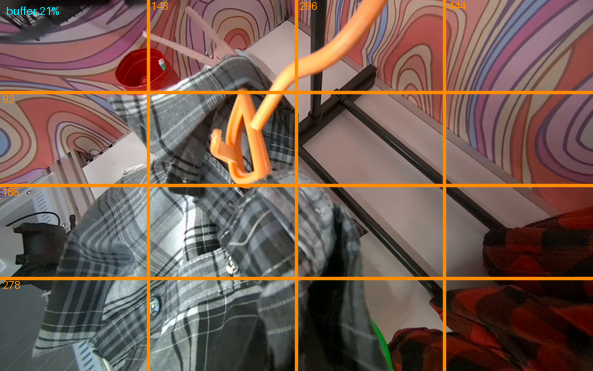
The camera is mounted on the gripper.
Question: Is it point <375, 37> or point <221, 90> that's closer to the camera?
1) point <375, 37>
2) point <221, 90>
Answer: 2

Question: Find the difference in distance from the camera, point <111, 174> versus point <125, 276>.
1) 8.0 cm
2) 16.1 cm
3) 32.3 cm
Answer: 3

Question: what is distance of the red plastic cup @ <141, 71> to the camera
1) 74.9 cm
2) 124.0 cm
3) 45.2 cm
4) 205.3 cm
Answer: 3

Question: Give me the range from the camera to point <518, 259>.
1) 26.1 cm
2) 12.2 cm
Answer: 1

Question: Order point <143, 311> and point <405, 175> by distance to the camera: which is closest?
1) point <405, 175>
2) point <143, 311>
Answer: 2

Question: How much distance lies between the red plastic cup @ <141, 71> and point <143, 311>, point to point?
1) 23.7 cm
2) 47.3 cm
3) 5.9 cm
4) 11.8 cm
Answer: 2

